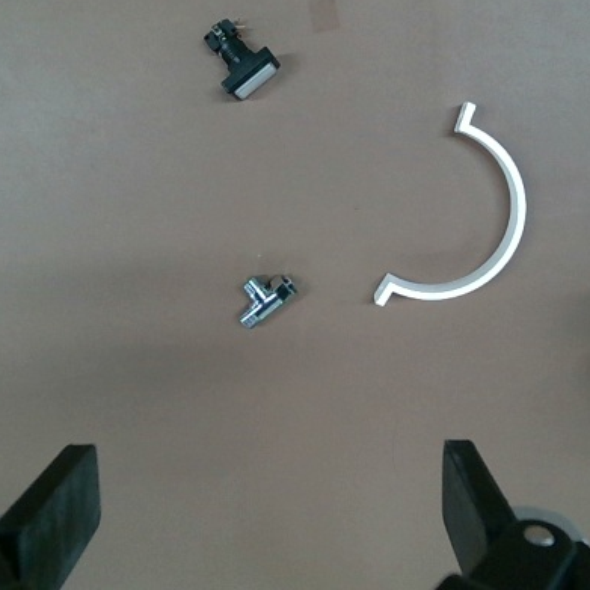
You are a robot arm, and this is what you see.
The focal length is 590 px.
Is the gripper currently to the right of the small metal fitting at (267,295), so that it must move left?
Yes.
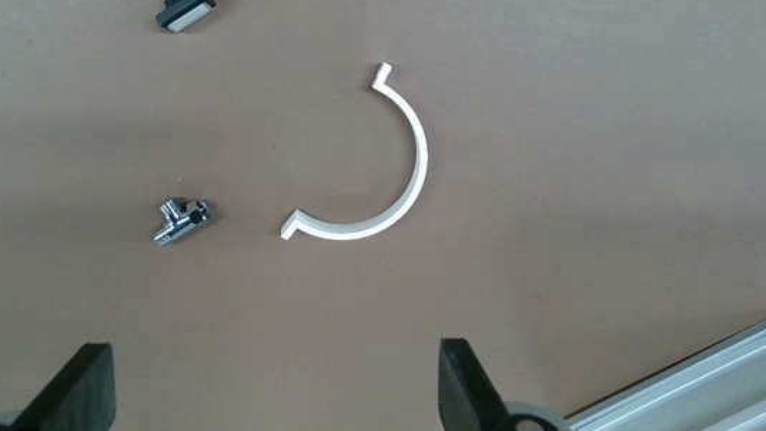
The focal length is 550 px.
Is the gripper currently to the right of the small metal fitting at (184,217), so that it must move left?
Yes.
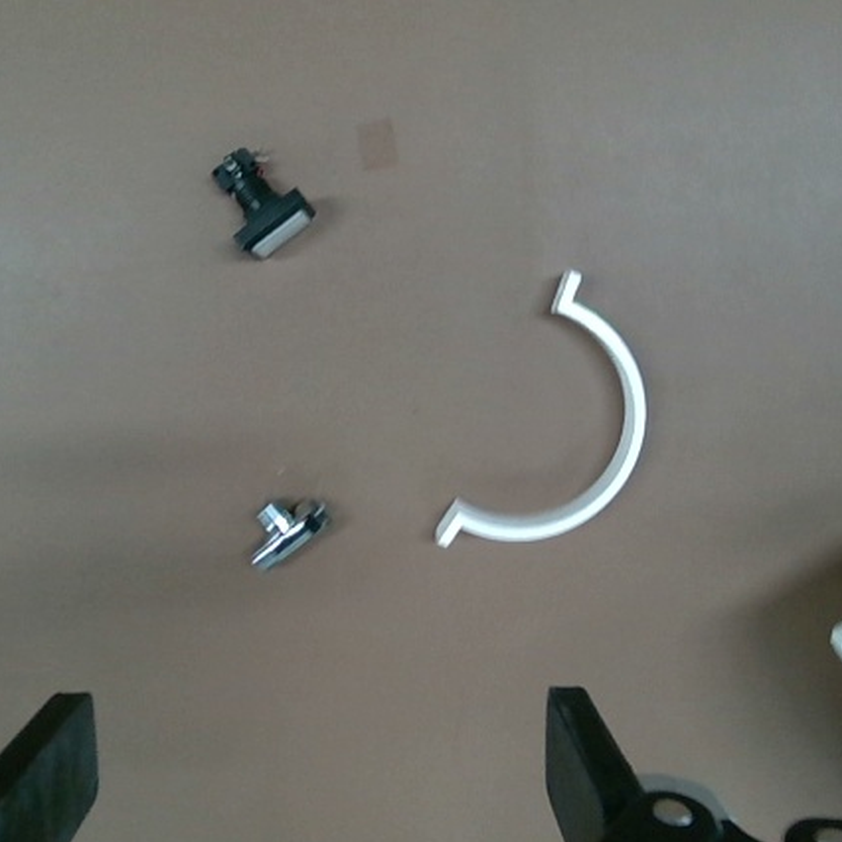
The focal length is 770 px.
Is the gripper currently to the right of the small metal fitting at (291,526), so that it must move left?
Yes.
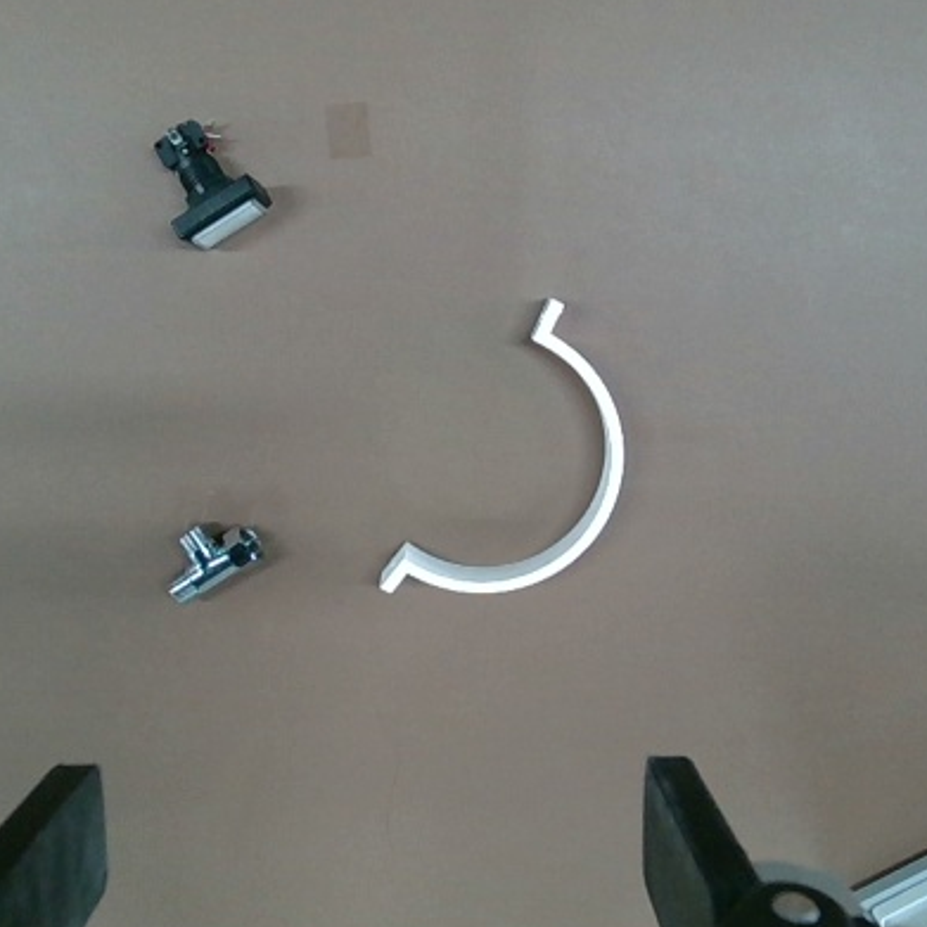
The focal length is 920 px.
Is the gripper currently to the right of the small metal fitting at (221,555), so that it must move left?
Yes.
